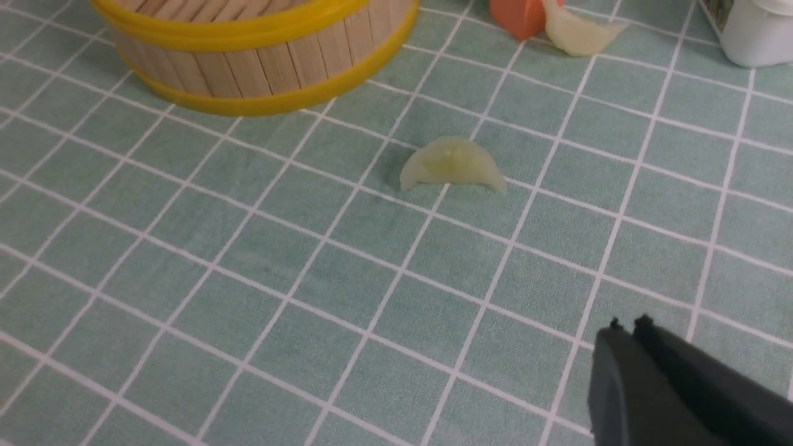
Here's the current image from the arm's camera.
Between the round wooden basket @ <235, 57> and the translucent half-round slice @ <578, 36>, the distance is 218 mm.
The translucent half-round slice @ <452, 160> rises 28 mm from the table.
